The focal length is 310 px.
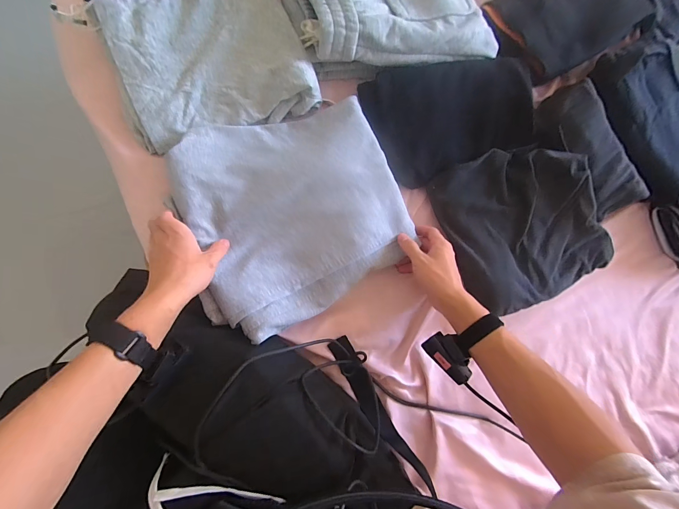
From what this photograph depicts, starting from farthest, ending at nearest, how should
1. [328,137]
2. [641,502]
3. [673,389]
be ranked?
[673,389] > [328,137] > [641,502]

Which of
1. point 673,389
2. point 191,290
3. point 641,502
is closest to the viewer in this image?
point 641,502

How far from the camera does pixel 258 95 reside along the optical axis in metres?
0.479

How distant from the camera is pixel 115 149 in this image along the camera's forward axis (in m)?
0.470

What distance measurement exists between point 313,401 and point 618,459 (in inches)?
11.74

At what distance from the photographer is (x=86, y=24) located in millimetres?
465

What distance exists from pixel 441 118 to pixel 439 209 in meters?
0.154

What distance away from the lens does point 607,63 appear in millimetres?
600

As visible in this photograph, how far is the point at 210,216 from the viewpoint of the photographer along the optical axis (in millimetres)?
447

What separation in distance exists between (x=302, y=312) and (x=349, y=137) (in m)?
0.277

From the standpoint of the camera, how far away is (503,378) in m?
0.365

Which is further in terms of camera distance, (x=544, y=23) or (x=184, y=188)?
(x=544, y=23)

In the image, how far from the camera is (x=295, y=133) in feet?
1.611

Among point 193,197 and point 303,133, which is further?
point 303,133

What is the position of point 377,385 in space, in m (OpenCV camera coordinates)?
(0.061, 0.207, 0.493)

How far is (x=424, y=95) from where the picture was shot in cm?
51.8

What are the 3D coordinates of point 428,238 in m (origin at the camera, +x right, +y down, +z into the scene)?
(0.144, -0.026, 0.503)

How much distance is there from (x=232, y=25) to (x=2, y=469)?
0.593 metres

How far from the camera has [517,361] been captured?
1.169ft

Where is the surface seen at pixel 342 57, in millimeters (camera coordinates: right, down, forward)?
(5, -307, 486)

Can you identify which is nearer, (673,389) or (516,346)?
(516,346)

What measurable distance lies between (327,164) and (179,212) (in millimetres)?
221
